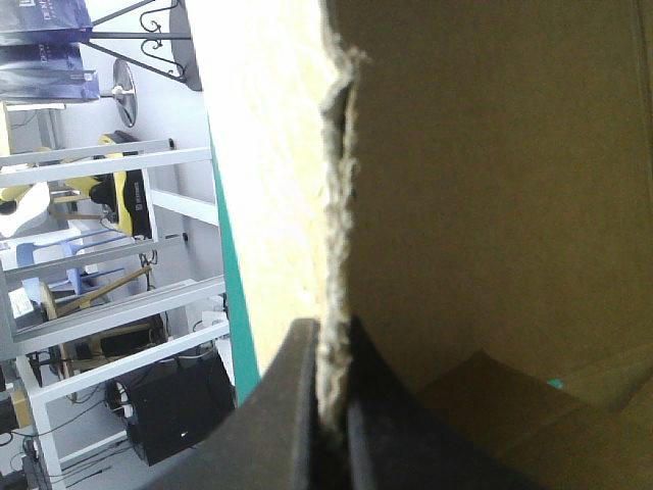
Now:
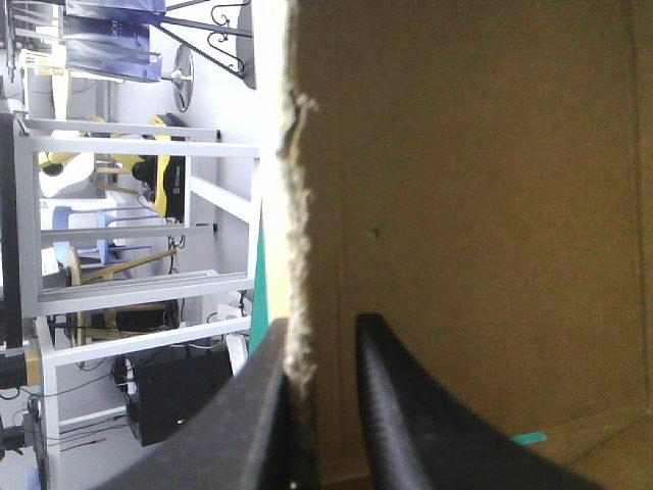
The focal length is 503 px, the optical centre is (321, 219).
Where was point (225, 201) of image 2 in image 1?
[191, 208]
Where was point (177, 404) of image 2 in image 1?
[176, 418]
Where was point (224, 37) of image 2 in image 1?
[158, 43]
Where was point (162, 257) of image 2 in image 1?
[137, 276]
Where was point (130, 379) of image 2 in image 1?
[124, 402]
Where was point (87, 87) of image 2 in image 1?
[28, 119]
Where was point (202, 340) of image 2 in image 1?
[192, 350]
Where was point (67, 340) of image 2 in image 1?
[54, 376]
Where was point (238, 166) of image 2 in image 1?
[196, 171]
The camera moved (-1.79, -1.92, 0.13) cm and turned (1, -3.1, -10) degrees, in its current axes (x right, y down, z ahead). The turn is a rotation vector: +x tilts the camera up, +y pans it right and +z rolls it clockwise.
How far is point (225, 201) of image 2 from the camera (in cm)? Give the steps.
Match in image 1: (191, 208)
Lens distortion: small
Without the rotation = (191, 208) rotated by (-1, 3.1, 10) degrees = (223, 197)
Parallax in y = 197 - 201 = -4 px, too small to triangulate
Estimated depth ~ 271.2 cm
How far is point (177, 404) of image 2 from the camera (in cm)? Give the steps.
Match in image 1: (176, 418)
Lens distortion: small
Without the rotation = (176, 418) rotated by (-1, 3.1, 10) degrees = (171, 399)
Parallax in x = 171 - 177 = -6 px, too small to triangulate
Estimated depth ~ 220.8 cm
